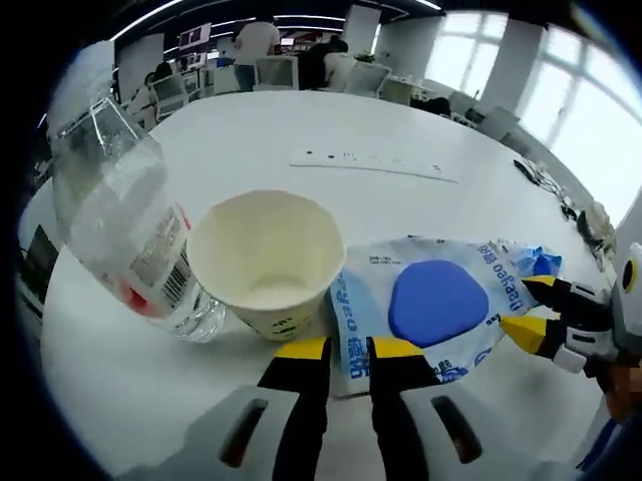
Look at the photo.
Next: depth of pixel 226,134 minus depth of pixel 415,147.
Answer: approx. -7.4 cm
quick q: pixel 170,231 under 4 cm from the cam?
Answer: no
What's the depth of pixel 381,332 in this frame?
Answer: approx. 14.2 cm
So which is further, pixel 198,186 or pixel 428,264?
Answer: pixel 198,186
